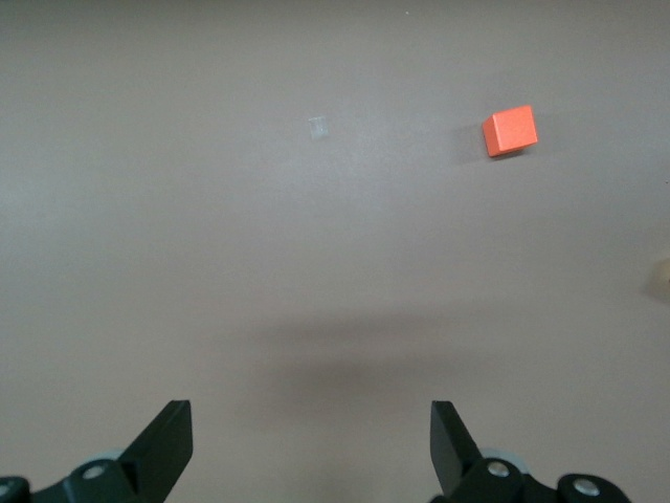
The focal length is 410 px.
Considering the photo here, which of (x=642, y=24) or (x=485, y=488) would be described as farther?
(x=642, y=24)

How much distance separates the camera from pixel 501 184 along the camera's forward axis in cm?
56.8

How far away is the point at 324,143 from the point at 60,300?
1.539ft

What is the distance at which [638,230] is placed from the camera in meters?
0.563

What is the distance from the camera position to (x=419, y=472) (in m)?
0.612

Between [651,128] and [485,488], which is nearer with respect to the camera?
[485,488]

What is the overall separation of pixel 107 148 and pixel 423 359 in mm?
560

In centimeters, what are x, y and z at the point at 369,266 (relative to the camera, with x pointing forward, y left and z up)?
(58.9, -4.4, -1.5)

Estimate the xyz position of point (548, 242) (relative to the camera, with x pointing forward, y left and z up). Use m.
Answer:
(0.572, -0.297, 0.019)

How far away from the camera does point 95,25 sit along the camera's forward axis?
1.897ft

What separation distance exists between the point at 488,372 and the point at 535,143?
1.073ft

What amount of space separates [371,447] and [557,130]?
1.747ft

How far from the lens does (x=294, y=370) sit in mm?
608

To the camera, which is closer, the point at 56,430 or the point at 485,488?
the point at 485,488

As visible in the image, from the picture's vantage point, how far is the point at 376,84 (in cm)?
56.5

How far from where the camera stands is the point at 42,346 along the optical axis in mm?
627

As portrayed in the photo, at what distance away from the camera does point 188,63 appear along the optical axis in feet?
1.889

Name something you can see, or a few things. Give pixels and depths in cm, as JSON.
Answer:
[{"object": "orange-red cube", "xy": [509, 132], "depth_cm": 52.0}]
